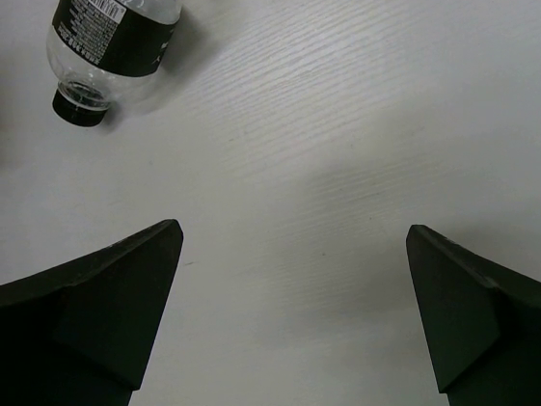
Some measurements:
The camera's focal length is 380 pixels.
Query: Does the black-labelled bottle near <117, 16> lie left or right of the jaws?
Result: left
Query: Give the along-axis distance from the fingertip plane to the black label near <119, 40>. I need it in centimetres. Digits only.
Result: 11.9
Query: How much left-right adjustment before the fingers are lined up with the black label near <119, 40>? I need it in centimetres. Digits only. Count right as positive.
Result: -10.2
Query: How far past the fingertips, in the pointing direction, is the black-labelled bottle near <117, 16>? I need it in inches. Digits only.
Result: 4.7
